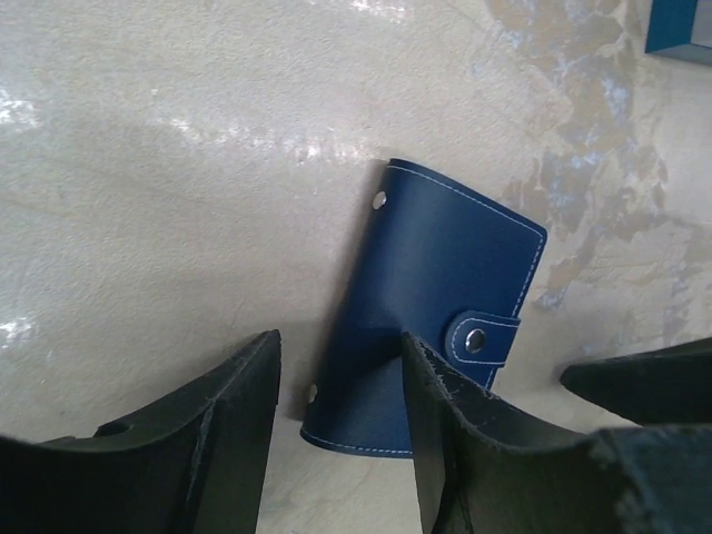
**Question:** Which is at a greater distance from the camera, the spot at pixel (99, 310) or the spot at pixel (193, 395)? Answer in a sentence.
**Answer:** Ranking the spot at pixel (99, 310) and the spot at pixel (193, 395) by depth, the farther comes out as the spot at pixel (99, 310).

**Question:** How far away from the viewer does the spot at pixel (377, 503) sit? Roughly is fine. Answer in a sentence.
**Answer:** The distance between the lens and the spot at pixel (377, 503) is 19 cm.

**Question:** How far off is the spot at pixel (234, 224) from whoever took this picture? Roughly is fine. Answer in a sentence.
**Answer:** Along the camera's viewing axis, the spot at pixel (234, 224) is 14 cm out.

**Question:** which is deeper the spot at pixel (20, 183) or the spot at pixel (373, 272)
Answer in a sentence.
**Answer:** Of the spot at pixel (20, 183) and the spot at pixel (373, 272), the camera is farther from the spot at pixel (373, 272).

